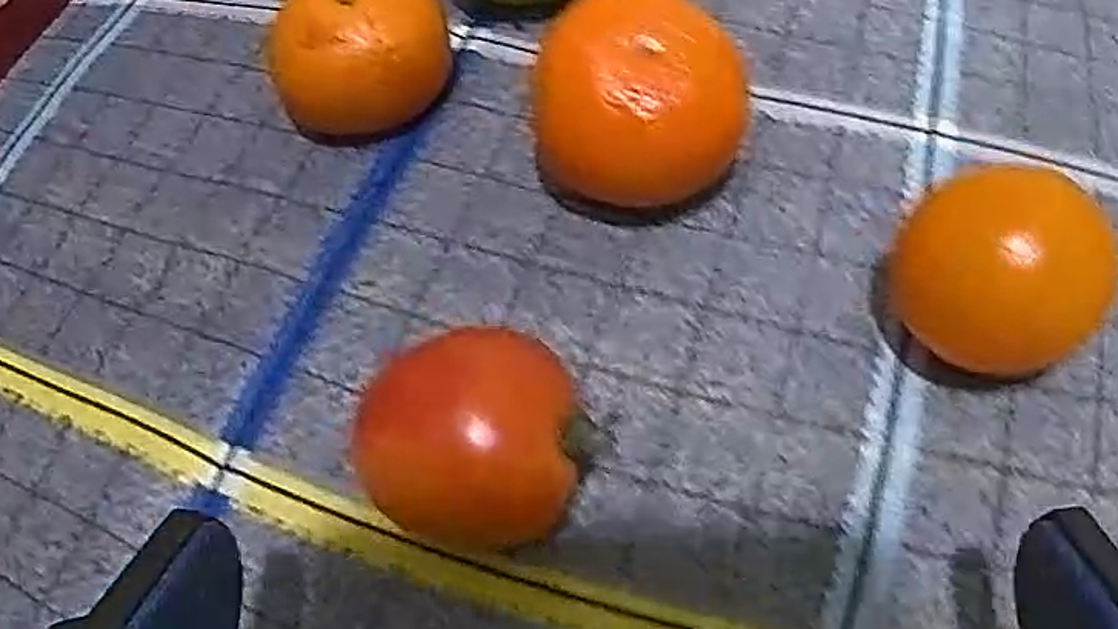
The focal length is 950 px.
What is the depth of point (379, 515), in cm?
14.1
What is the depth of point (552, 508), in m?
0.125
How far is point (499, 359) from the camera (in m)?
0.128
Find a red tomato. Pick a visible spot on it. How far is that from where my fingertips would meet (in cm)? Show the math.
Where the fingertips would meet: at (632, 505), depth ≈ 12.9 cm
Red tomato: at (477, 439), depth ≈ 12.1 cm
Forward = object depth - fingertip depth = 12.1 - 12.9 = -0.8 cm
Right of the fingertips ≈ -2.0 cm
Down from the fingertips ≈ -1.1 cm
Straight-line distance = √(forward² + right² + down²) = √((-0.8)² + (-2.0)² + (-1.1)²) = 2.4 cm
